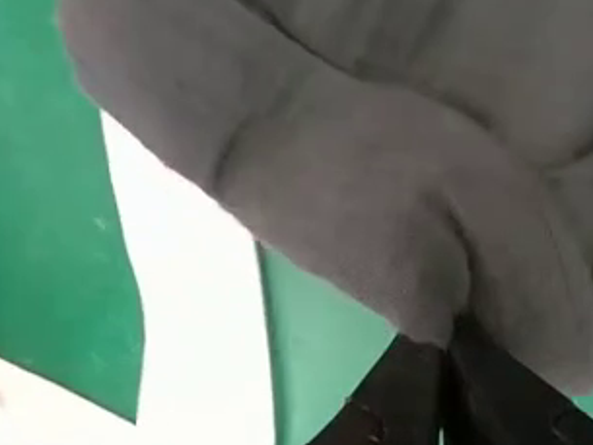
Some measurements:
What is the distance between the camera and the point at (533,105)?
Roughly 6.2 inches from the viewpoint.

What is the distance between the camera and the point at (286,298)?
Roughly 8.3 inches from the viewpoint.

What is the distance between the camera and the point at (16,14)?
Roughly 8.9 inches from the viewpoint.

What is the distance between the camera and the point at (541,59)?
Roughly 6.2 inches from the viewpoint.

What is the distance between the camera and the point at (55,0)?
Roughly 8.6 inches from the viewpoint.

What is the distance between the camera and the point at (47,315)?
Roughly 9.7 inches from the viewpoint.

